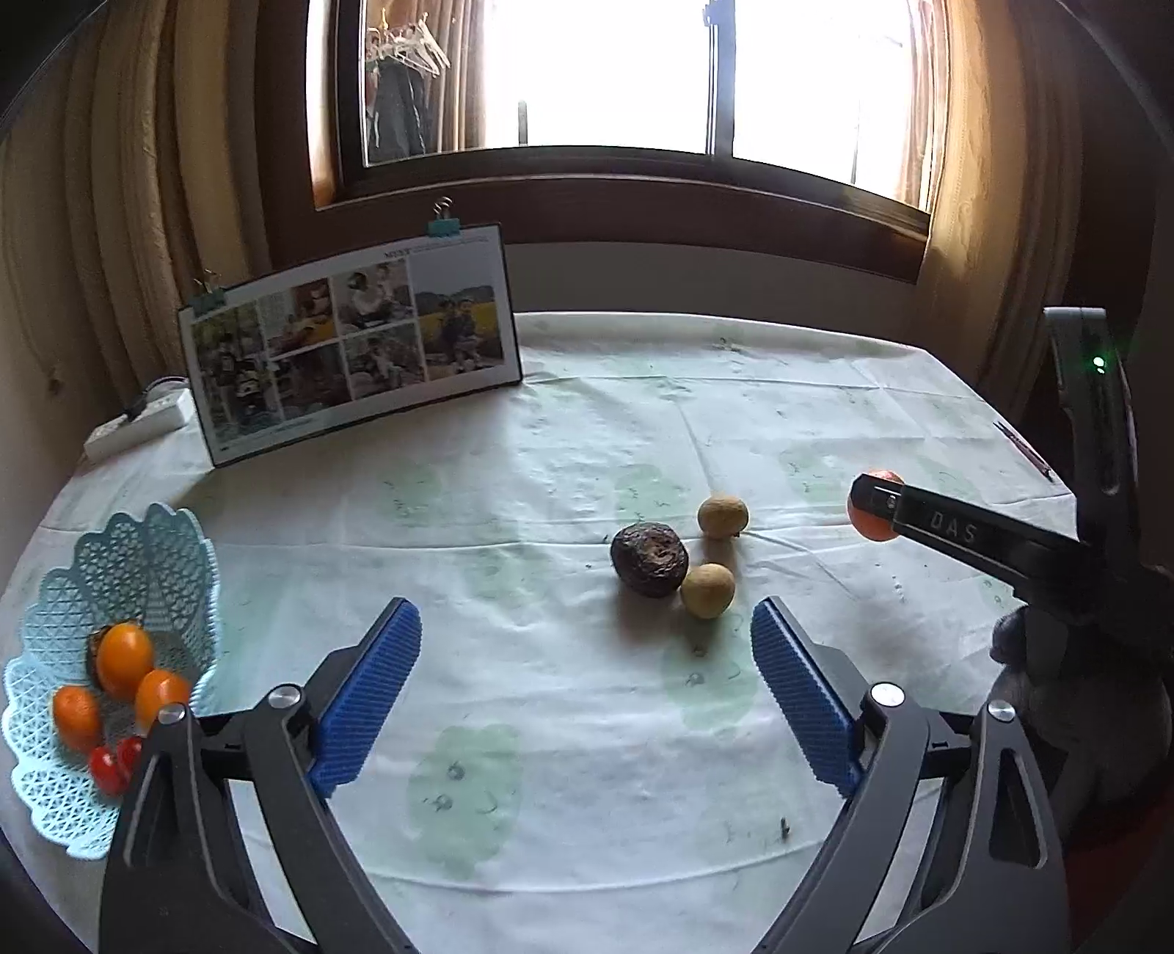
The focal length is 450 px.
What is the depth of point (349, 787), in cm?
13.8
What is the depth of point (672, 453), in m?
0.313
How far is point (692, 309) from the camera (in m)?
0.734
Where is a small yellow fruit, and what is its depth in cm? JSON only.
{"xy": [706, 591], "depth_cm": 20.5}
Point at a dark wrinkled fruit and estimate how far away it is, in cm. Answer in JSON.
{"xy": [650, 558], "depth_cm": 21.5}
